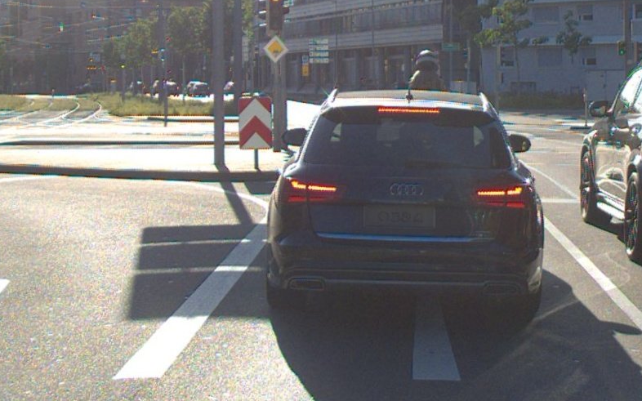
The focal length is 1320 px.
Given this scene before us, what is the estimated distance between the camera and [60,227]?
1443 centimetres

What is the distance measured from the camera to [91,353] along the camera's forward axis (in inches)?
306

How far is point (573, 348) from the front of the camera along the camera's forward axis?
7828mm

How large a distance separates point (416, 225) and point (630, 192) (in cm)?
457

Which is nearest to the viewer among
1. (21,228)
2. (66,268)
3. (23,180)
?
(66,268)

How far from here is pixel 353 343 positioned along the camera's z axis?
7885 mm

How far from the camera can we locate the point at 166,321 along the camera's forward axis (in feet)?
28.4

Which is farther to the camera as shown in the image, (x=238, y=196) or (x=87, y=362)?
(x=238, y=196)

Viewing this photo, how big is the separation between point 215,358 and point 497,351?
161 centimetres

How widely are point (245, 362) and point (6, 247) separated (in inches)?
245

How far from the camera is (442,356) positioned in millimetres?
7564

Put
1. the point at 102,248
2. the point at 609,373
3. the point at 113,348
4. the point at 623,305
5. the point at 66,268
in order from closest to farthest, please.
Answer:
the point at 609,373 < the point at 113,348 < the point at 623,305 < the point at 66,268 < the point at 102,248

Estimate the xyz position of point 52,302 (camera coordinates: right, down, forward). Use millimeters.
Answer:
(-1899, 680, 9694)

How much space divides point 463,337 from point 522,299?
26.3 inches

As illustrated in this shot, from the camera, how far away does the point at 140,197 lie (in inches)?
690

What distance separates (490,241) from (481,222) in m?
0.12

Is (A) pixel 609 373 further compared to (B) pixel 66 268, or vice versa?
(B) pixel 66 268

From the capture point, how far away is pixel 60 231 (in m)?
14.1

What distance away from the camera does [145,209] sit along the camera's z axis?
15886 millimetres

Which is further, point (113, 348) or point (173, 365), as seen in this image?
point (113, 348)

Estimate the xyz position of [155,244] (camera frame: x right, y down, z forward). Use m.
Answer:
(-1.54, 0.38, 12.62)

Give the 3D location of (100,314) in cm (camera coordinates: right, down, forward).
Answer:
(-148, 72, 915)

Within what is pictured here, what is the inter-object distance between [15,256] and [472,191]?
5.76 meters
